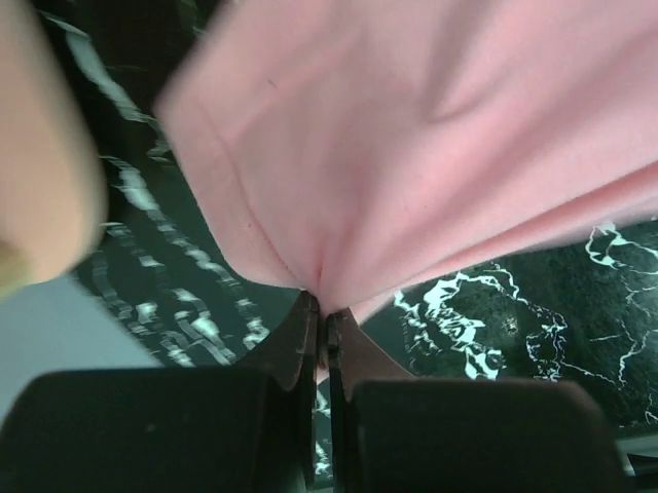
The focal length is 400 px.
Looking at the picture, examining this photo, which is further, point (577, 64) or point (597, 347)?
point (597, 347)

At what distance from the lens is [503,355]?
25.5cm

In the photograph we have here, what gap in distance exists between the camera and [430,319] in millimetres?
252

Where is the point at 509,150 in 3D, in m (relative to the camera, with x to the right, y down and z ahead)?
(0.076, -0.042, 0.169)

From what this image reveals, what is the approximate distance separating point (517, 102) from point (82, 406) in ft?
0.586

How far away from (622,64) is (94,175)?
25.9 centimetres

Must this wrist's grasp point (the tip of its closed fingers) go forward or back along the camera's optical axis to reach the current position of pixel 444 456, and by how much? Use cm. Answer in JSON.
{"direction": "back", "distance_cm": 11.3}

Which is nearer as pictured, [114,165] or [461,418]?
[461,418]

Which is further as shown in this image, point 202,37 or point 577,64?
point 202,37

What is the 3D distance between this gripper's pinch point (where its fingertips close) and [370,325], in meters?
0.044

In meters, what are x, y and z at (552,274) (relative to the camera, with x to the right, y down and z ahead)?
(0.122, 0.013, 0.218)

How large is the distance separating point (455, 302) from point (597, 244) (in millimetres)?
80

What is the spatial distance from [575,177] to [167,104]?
20.3 cm

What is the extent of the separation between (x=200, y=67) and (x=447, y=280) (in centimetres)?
17.5

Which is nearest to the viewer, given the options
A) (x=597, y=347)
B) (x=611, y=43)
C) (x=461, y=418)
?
(x=461, y=418)

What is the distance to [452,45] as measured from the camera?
0.156 meters

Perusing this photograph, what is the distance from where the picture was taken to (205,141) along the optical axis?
211mm

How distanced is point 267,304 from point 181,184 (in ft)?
0.316

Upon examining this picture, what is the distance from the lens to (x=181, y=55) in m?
0.199

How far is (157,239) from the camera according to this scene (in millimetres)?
265

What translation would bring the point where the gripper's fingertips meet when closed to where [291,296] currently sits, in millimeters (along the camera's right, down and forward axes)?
(-24, 11, 117)

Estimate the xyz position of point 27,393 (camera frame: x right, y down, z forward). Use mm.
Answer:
(-25, 12, 33)

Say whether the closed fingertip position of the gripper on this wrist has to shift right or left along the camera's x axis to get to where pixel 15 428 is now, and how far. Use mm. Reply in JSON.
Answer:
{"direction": "left", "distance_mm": 22}

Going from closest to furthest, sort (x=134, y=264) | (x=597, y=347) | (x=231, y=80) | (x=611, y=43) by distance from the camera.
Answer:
(x=611, y=43)
(x=231, y=80)
(x=597, y=347)
(x=134, y=264)

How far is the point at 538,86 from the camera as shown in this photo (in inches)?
6.32

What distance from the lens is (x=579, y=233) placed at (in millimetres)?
201

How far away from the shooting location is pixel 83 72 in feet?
0.704
